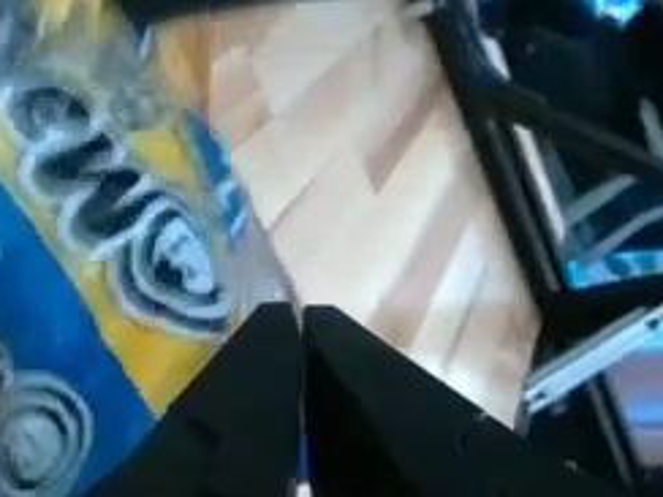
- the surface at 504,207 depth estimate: 88 centimeters.
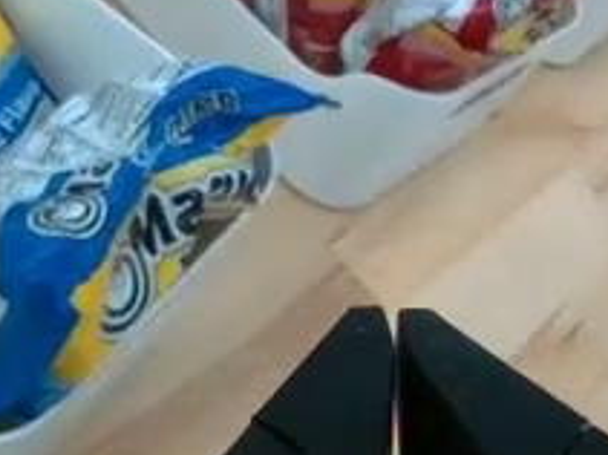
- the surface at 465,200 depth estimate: 45 centimeters.
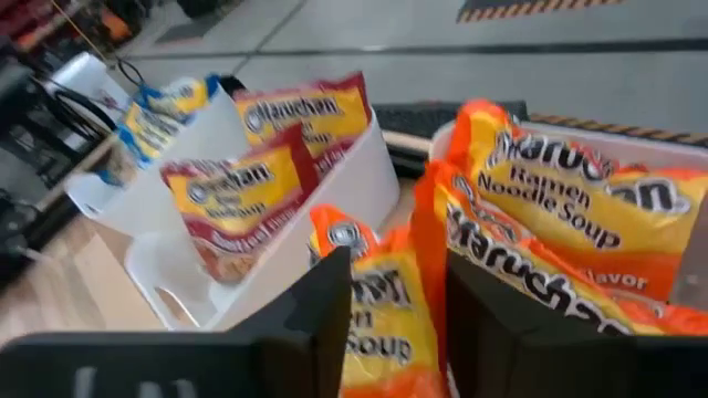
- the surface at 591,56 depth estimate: 140 centimeters.
